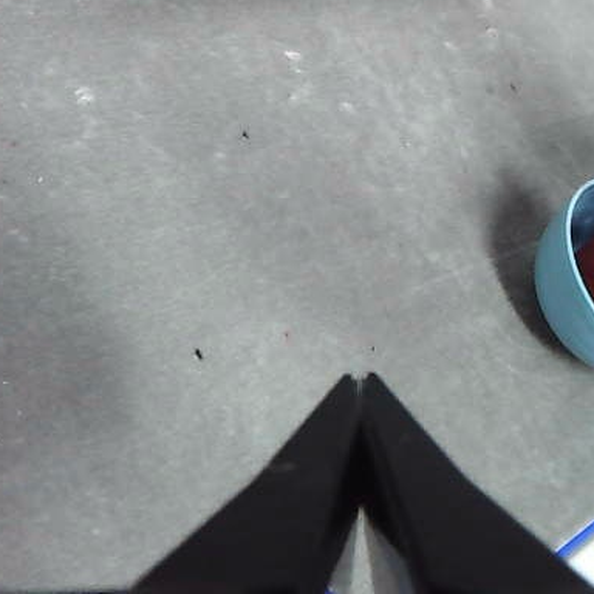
Query: Where in the image do you see the bowl, and how far from the camera (in cm)?
Result: column 560, row 291, 37 cm
